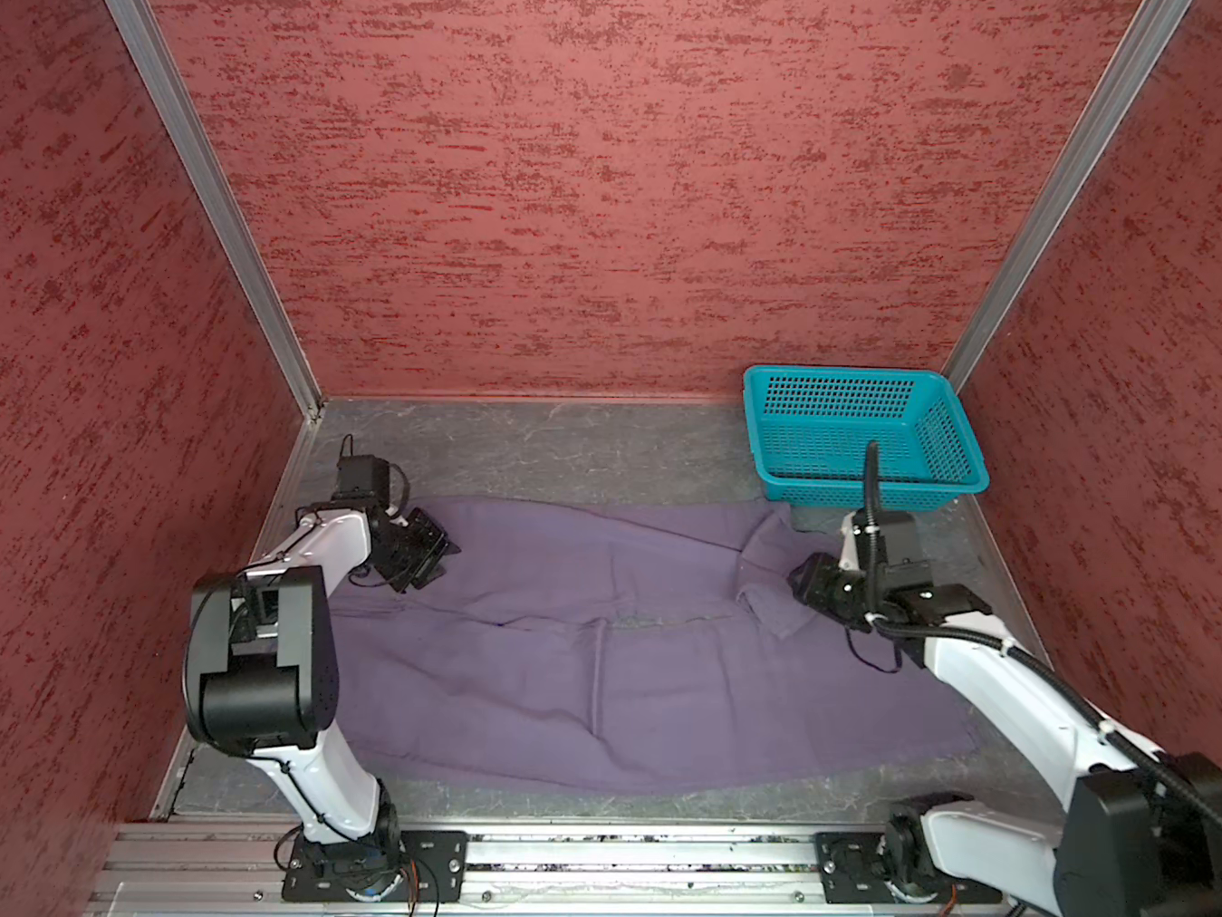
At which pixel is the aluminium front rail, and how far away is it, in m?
(149, 866), 0.764 m
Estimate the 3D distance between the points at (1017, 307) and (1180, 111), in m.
0.331
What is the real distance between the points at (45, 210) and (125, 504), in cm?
32.6
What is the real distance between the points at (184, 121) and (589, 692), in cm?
91.7
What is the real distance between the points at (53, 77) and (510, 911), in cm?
101.3
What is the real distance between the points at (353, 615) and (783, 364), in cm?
84.2
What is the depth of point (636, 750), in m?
0.836
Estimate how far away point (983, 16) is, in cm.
78.3
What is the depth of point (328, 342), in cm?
117.5
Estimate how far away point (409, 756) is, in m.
0.828
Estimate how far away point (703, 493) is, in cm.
110.7
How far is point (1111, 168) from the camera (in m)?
0.864
